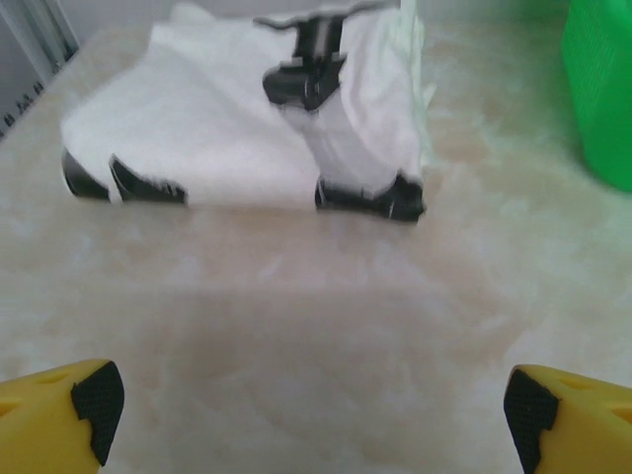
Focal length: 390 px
Compared with the fingertips, the green basket at pixel [597, 34] sits off to the side by 0.173 metres to the right.
Along the tool axis, the green basket at pixel [597, 34] sits beyond the tool tip by 0.197 metres.
